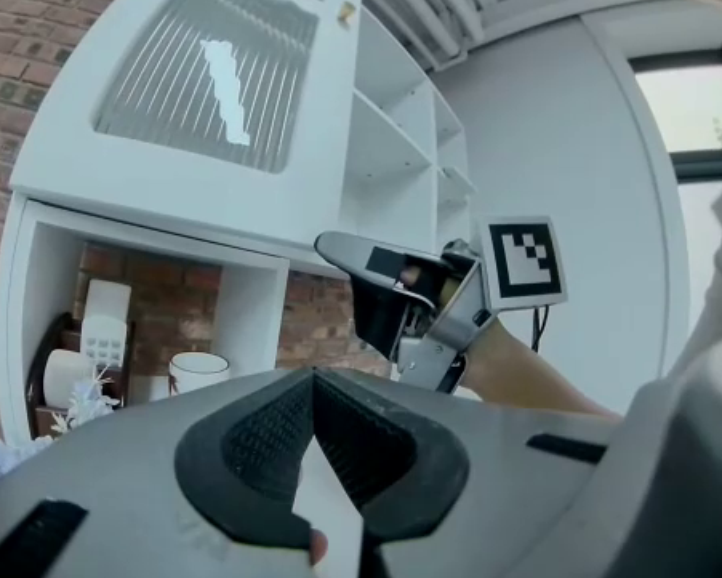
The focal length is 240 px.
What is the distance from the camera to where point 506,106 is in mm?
986

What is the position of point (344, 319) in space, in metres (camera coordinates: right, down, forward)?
(-0.052, 0.103, 0.825)

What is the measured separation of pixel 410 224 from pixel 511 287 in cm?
51.0

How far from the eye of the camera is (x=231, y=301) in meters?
0.367

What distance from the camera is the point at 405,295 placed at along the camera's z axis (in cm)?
18.2

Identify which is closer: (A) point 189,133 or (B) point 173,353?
(A) point 189,133

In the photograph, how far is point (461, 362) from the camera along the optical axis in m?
0.181

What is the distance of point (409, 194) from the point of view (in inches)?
25.08

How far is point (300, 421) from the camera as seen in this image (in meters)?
0.099

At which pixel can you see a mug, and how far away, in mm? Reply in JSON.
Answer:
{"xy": [199, 372], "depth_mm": 243}

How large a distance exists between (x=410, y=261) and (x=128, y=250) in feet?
1.662

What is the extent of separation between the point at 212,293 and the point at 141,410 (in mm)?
497

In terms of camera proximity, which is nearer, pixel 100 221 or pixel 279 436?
pixel 279 436

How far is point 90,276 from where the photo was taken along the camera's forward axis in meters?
0.279

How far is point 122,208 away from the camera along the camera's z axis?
0.417 feet

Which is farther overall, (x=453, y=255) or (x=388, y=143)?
(x=388, y=143)

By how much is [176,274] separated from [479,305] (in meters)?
0.525

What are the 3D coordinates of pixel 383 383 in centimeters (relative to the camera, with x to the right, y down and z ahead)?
(1.0, 4.0, 10.3)
